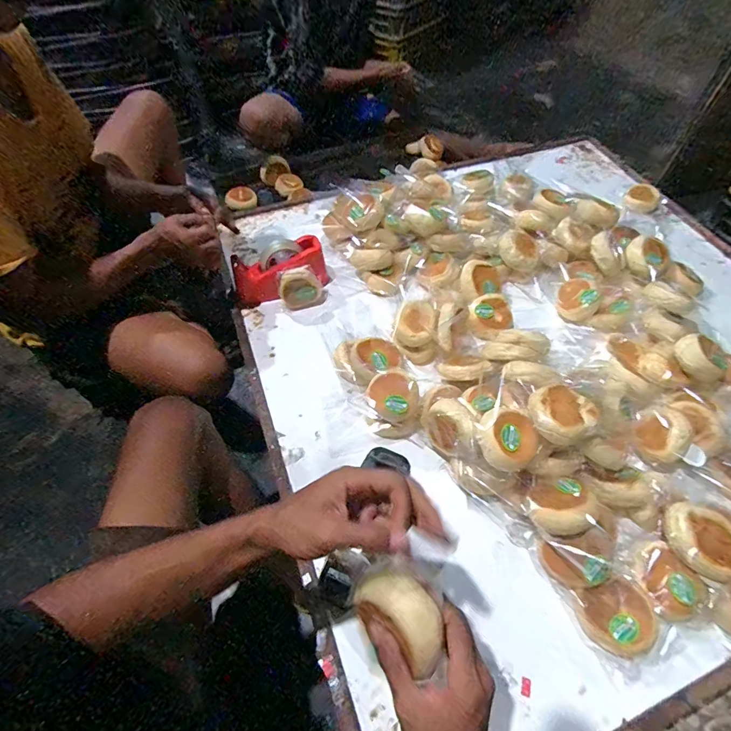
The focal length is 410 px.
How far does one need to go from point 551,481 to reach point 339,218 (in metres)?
0.697

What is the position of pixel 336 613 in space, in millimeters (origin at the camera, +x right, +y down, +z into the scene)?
(-40, 349, 569)

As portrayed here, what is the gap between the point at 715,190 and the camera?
137.0 centimetres

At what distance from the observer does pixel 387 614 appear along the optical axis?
13.94 inches

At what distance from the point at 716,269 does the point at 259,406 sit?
1.095 m

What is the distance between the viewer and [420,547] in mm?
606

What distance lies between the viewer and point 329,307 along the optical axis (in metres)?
0.882

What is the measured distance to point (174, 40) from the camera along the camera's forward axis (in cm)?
93.2

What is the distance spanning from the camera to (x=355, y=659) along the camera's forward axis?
1.774 feet

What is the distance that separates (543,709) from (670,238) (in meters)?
1.040

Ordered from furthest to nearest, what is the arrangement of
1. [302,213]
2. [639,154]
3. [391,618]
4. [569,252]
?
1. [639,154]
2. [302,213]
3. [569,252]
4. [391,618]

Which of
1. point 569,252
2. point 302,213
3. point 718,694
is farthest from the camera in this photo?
point 302,213

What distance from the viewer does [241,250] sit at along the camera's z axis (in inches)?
39.73

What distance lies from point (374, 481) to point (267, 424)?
0.418 meters

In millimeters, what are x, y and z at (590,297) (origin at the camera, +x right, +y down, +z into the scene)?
(448, -135, 807)

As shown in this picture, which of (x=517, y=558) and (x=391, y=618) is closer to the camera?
(x=391, y=618)

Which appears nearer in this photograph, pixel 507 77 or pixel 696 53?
pixel 696 53

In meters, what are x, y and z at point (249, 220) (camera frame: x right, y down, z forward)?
(-0.301, -0.375, 1.050)

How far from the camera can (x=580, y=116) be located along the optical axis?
5.173 ft

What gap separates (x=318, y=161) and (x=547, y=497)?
53.82 inches

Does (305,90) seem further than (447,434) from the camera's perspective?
Yes

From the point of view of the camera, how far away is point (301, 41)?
1.204 metres

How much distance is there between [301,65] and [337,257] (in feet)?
2.511
